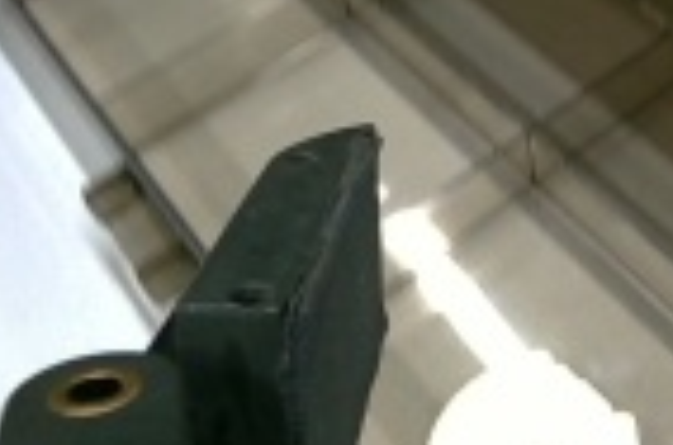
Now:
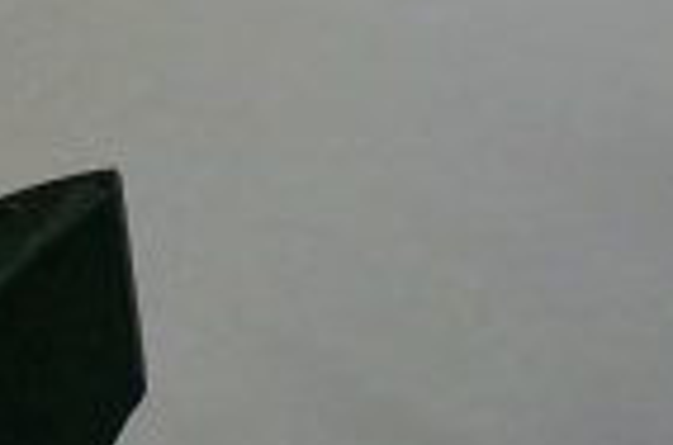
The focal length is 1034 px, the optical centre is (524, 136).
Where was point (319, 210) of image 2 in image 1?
out of view
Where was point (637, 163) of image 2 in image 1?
out of view
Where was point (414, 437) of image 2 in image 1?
out of view
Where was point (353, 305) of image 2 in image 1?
out of view
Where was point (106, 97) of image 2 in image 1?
out of view
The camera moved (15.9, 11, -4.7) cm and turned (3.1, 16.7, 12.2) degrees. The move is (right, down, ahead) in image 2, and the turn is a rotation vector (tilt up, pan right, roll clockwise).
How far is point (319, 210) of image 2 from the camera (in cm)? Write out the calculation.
Same point in image 1: out of view, so can't triangulate
Estimated depth ~ 17.5 cm
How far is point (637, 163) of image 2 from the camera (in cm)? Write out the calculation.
Same point in image 1: out of view, so can't triangulate
Estimated depth ~ 18.2 cm
